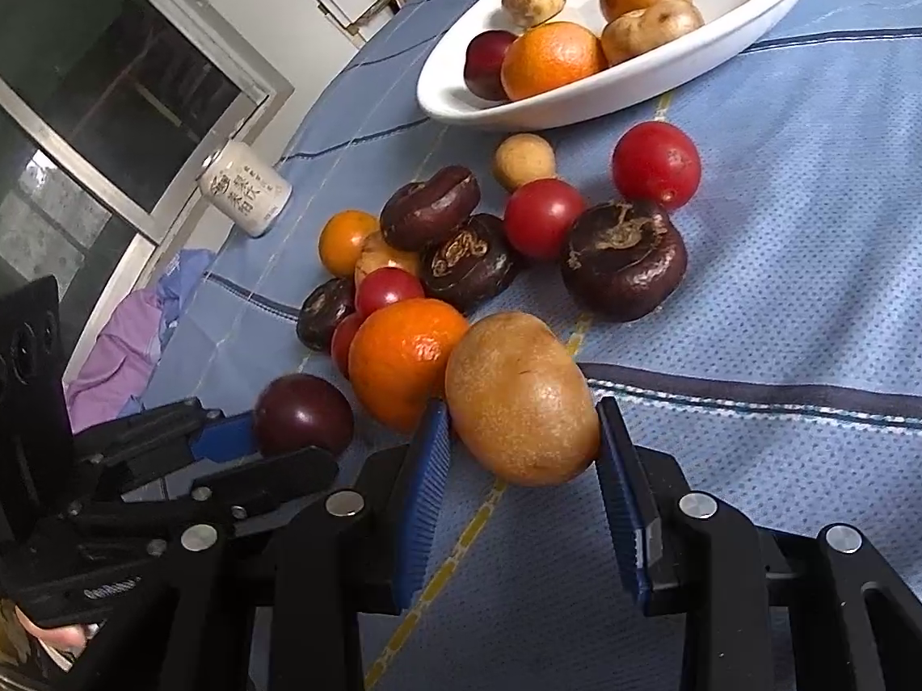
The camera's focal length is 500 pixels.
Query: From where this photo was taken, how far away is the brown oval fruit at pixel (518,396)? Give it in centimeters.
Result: 11 cm from the camera.
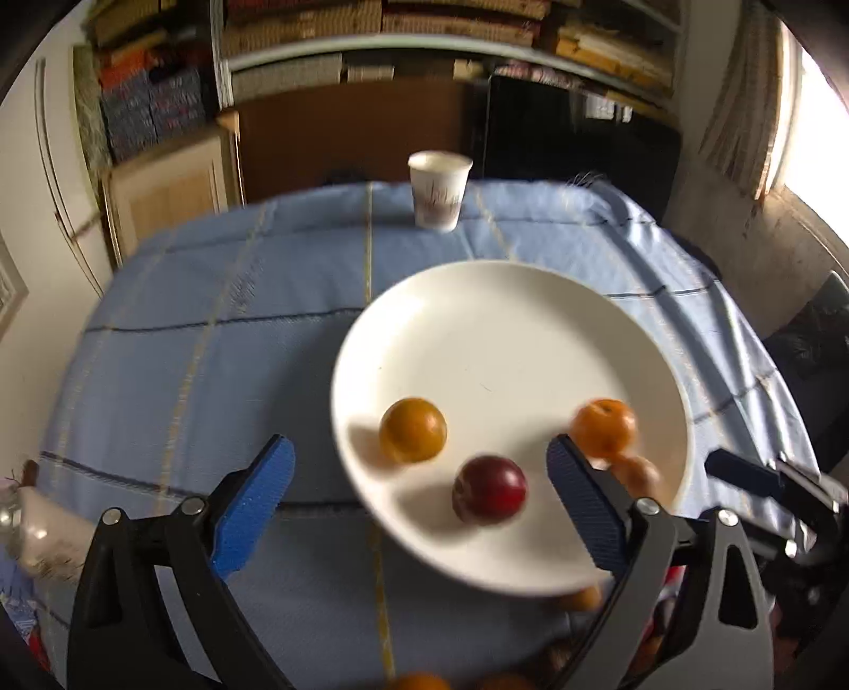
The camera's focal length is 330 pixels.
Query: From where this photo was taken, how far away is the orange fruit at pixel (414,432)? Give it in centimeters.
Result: 17 cm from the camera.
